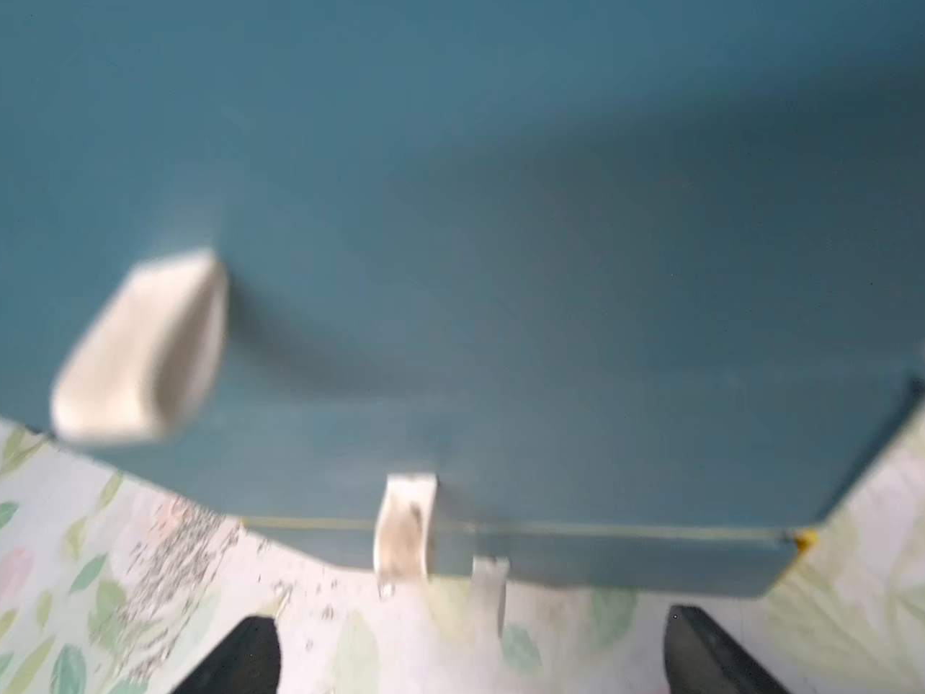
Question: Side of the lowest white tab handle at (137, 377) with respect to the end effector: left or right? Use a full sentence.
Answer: To center on the lowest white tab handle at (137, 377), the arm must translate left.

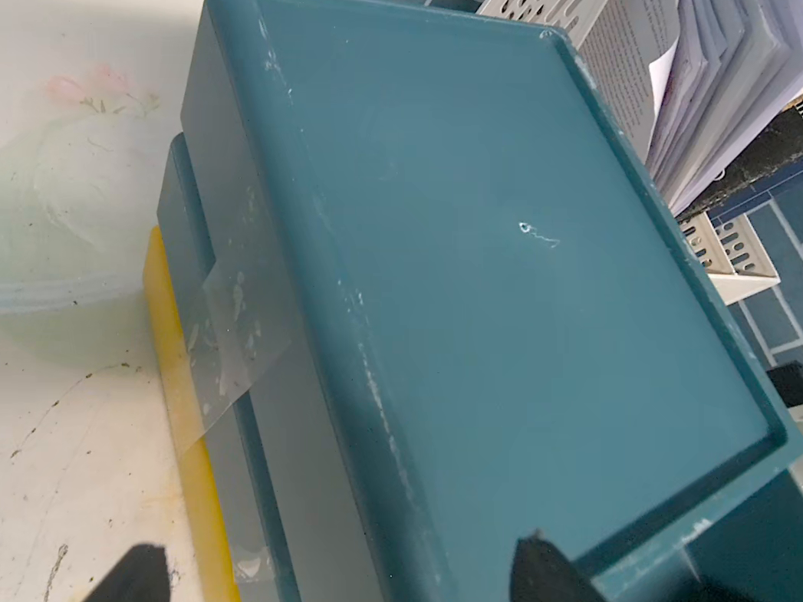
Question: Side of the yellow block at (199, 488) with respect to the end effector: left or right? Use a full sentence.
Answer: To center on the yellow block at (199, 488), the arm must translate left.

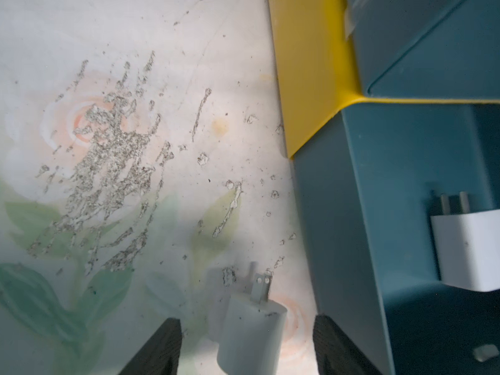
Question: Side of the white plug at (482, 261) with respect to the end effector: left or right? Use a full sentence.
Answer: To center on the white plug at (482, 261), the arm must translate right.

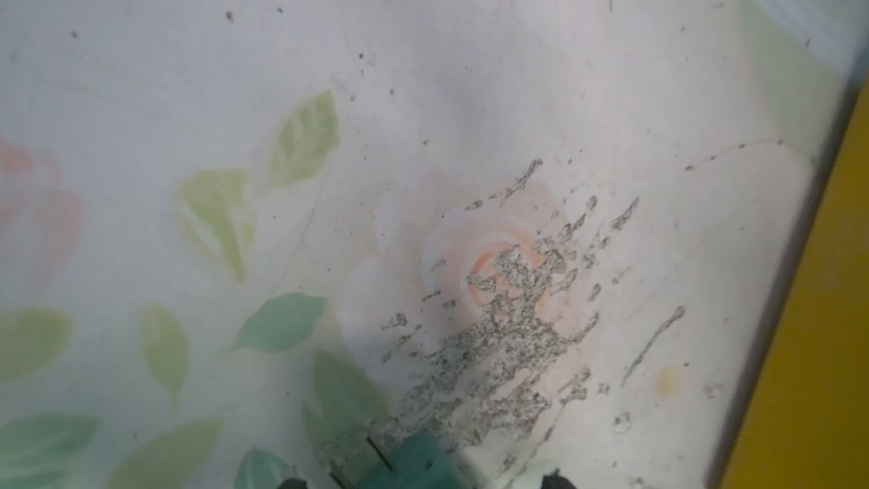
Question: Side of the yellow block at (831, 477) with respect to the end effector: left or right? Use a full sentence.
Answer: To center on the yellow block at (831, 477), the arm must translate right.

